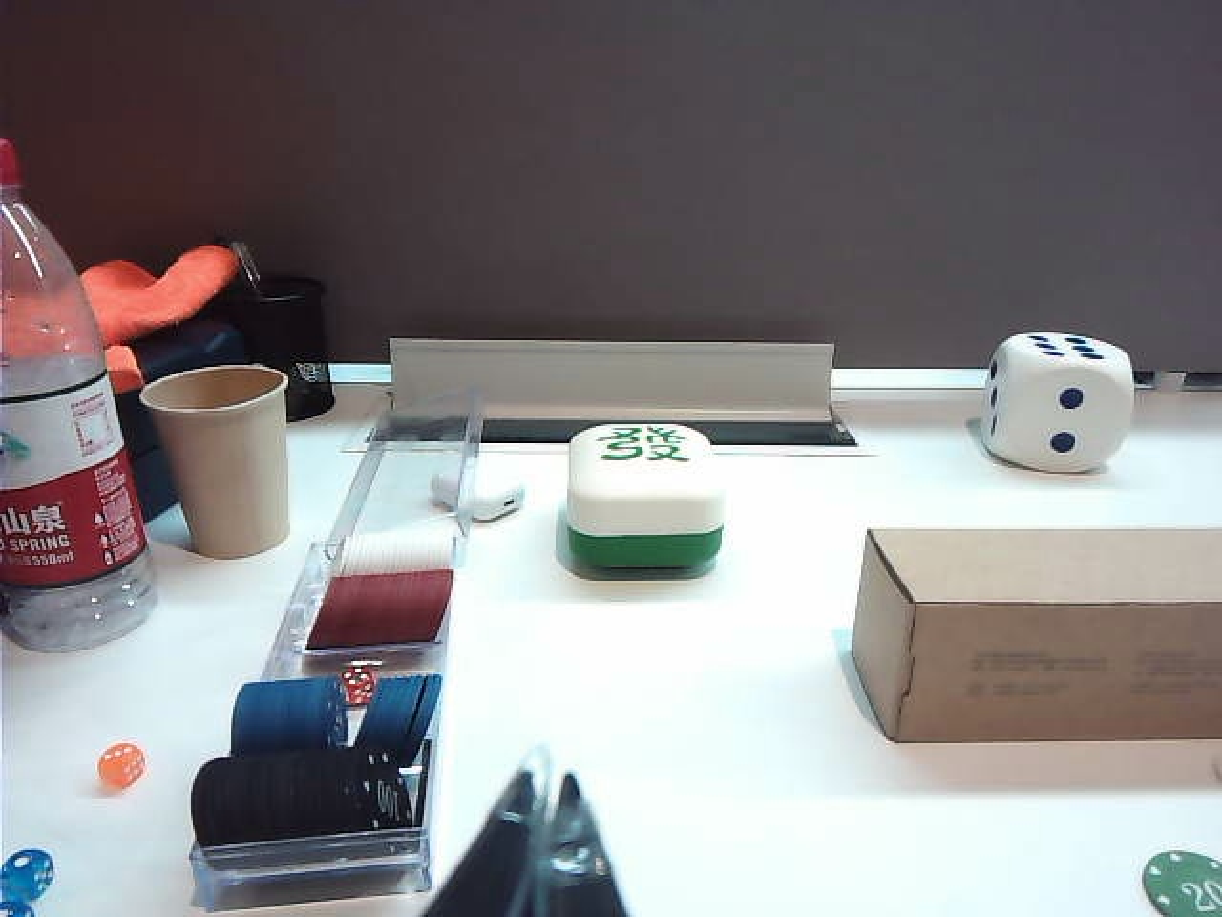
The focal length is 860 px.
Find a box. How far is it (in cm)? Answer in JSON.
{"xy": [1051, 640], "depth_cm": 34.6}
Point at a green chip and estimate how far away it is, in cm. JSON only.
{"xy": [1188, 883], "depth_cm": 29.6}
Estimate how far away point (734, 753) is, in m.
0.355
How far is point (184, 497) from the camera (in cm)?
48.1
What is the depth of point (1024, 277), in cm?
73.2
